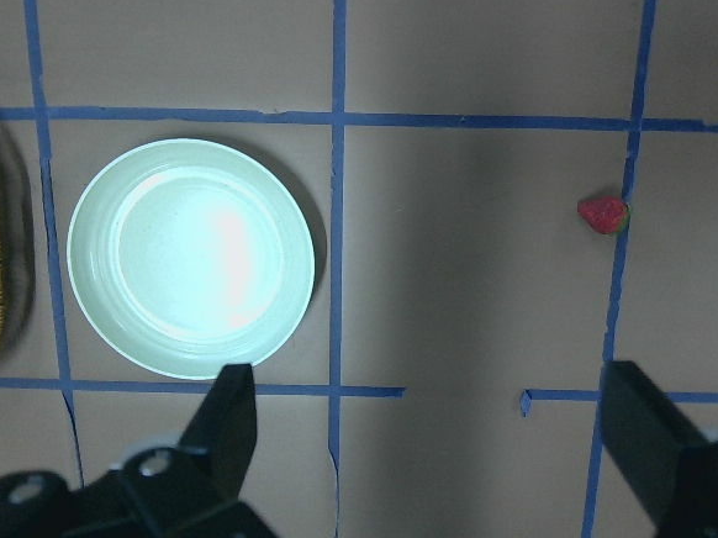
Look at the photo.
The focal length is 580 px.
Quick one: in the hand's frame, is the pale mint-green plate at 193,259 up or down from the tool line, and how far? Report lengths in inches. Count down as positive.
2
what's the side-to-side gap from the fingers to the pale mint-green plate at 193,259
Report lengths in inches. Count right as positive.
-7
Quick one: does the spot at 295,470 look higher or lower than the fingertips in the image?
lower
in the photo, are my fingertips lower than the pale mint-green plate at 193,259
yes
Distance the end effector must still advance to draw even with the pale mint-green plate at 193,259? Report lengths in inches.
13
